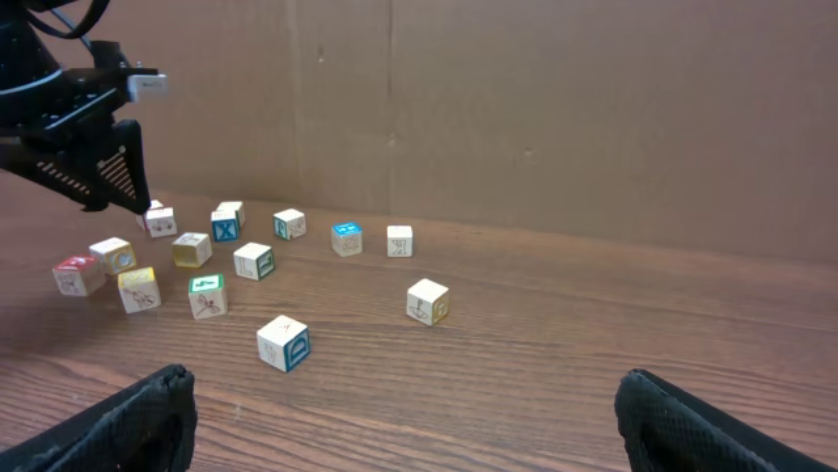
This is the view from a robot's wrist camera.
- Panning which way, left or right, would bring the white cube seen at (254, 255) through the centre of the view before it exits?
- left
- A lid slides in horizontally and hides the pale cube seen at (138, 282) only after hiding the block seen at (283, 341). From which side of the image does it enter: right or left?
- right
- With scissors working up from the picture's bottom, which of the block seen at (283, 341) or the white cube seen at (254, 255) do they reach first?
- the block
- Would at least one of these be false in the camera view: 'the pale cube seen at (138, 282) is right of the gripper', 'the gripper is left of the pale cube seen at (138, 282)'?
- yes
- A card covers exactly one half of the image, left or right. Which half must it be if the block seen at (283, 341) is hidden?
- left
